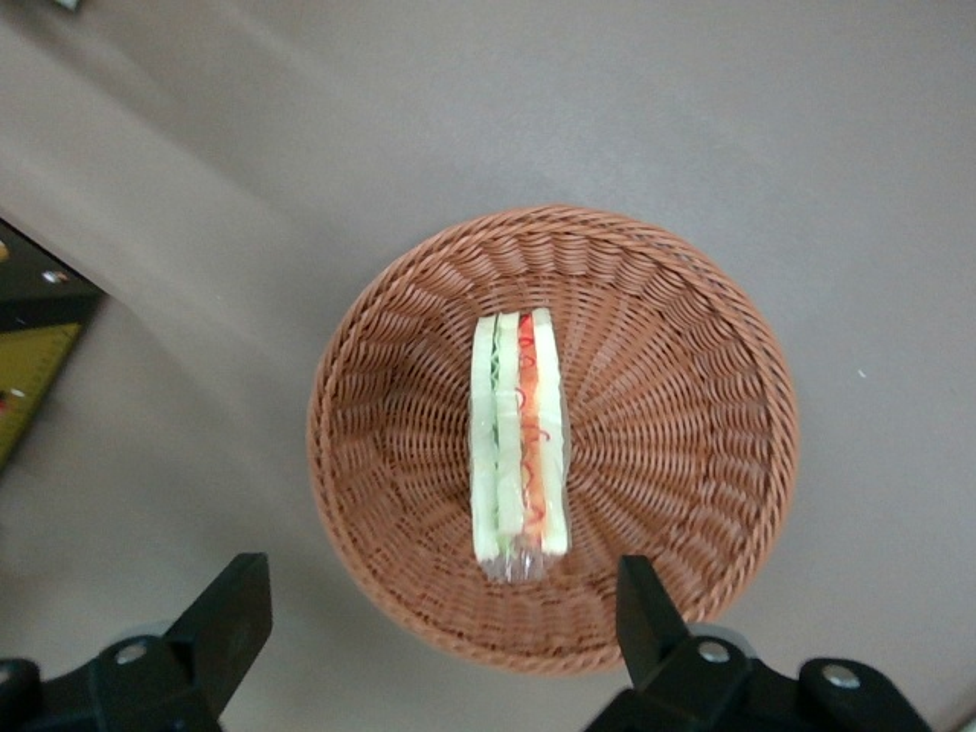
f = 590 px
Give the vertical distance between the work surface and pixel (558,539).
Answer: 125 mm
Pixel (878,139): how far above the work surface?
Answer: 0 mm
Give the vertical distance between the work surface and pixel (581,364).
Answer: 21 mm
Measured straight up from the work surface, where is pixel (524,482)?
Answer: 111 mm
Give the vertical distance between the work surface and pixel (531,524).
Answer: 124 mm
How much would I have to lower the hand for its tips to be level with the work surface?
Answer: 245 mm
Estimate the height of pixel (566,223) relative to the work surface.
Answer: 55 mm
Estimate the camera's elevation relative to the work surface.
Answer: 395 mm
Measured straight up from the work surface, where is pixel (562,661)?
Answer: 56 mm
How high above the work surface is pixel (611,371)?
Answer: 20 mm
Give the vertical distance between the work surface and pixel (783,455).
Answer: 57 mm
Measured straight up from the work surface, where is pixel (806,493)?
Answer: 0 mm
